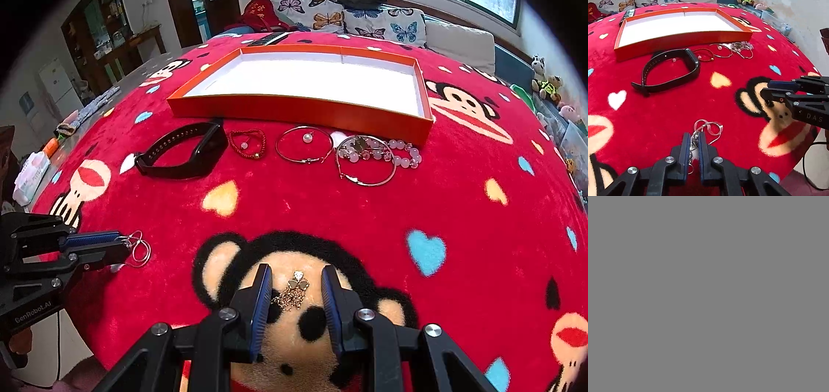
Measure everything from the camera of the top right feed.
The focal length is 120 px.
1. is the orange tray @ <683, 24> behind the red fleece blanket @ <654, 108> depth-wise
yes
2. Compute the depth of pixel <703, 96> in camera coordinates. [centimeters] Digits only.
15.8
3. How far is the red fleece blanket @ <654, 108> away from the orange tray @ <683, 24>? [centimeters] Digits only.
25.4
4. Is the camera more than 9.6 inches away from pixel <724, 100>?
no
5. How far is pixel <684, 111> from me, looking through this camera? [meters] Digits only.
0.140
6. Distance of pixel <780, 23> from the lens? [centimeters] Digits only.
124.2
